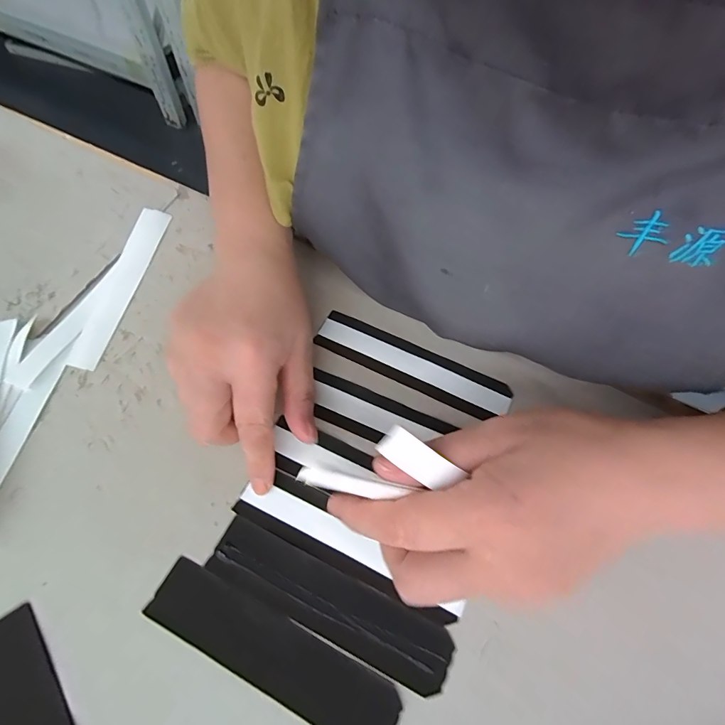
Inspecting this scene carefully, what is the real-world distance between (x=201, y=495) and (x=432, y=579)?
0.15 meters

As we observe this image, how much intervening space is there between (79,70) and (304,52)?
1.80 metres

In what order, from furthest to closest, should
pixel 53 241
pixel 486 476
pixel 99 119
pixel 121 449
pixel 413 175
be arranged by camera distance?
pixel 99 119
pixel 53 241
pixel 121 449
pixel 413 175
pixel 486 476

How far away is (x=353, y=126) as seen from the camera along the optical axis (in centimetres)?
19.2

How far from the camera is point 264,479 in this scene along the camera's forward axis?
0.23 metres

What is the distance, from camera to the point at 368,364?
279mm

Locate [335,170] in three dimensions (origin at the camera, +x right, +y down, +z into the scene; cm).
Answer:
(-1.5, -10.3, 21.2)

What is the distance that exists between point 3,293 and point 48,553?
0.19 m

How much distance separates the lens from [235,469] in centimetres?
24.7

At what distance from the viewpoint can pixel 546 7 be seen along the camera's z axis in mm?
132

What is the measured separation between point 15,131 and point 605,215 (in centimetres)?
48.4

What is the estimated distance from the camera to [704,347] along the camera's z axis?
190 millimetres

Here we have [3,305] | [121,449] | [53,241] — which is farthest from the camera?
[53,241]

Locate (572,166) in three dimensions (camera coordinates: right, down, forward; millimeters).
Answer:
(87, -81, 164)

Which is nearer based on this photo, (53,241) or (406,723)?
(406,723)

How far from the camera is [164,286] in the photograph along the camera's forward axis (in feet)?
0.99

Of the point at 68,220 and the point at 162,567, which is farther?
the point at 68,220

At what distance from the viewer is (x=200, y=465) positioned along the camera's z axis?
248mm

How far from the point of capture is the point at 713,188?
14.7 cm

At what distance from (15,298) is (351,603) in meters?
0.31

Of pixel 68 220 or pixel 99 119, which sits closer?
pixel 68 220

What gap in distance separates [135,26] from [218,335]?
161.3cm

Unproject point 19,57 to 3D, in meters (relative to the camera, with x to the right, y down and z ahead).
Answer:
(-1.350, -1.202, 1.564)
